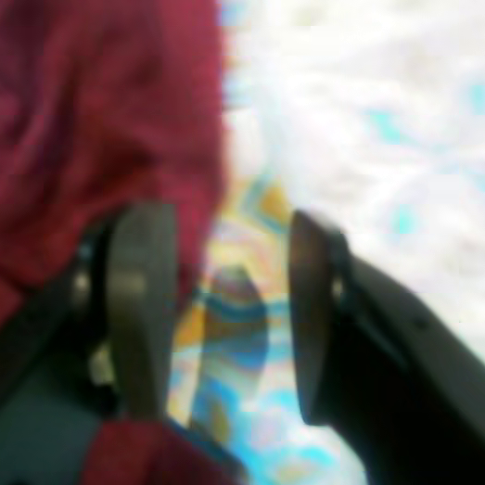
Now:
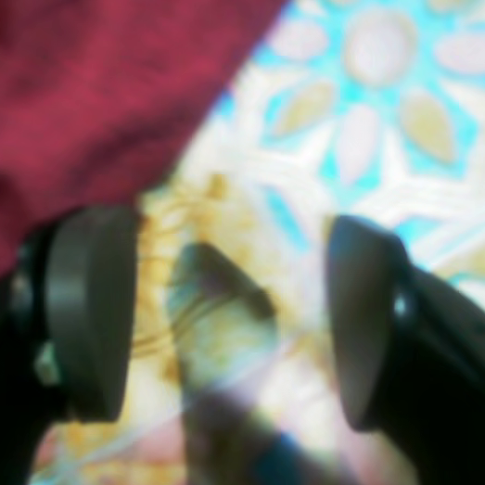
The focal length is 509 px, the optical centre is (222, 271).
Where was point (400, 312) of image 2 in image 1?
on the gripper
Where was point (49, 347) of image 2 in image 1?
on the gripper
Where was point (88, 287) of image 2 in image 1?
on the gripper
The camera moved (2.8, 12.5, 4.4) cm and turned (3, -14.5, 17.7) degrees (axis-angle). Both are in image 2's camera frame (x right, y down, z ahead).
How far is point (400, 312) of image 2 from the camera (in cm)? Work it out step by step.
Same point in image 1: it moves with the camera, so can't triangulate
Depth ~ 7.7 cm
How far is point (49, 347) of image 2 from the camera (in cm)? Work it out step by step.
Same point in image 1: it moves with the camera, so can't triangulate
Depth ~ 8.2 cm
